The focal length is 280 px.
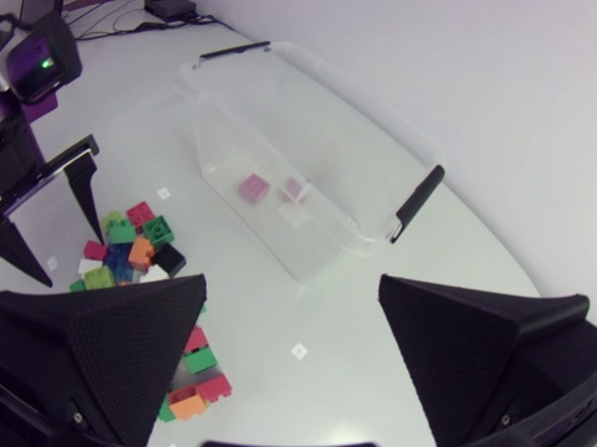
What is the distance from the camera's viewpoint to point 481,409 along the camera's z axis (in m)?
0.04

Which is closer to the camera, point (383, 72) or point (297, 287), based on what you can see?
point (297, 287)

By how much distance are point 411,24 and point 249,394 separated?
65.9 centimetres

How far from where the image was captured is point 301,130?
41.3 cm

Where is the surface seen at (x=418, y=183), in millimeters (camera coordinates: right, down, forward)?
(118, -39, 259)

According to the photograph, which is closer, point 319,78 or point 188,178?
point 319,78

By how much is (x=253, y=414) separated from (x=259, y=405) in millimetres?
13

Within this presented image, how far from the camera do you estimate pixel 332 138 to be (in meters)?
0.38

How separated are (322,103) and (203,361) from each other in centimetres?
35.1

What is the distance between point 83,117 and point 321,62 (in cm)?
46.2

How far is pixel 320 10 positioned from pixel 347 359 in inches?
27.50

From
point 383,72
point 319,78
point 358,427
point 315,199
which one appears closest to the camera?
point 315,199

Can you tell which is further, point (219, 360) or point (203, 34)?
point (203, 34)

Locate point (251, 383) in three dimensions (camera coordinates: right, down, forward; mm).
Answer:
(-52, 181, 280)

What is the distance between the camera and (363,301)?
367 mm

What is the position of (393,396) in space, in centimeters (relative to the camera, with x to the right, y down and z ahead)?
(12.3, 22.6, 30.2)

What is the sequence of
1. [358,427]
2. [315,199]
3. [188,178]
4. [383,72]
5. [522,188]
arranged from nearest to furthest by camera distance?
[315,199] < [358,427] < [188,178] < [522,188] < [383,72]

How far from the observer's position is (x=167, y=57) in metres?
0.57

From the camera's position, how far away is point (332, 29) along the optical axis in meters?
0.54

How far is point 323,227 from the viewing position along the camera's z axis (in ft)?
0.69

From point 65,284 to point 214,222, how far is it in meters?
0.23

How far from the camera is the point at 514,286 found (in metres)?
0.45

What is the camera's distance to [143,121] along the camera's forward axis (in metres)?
0.44
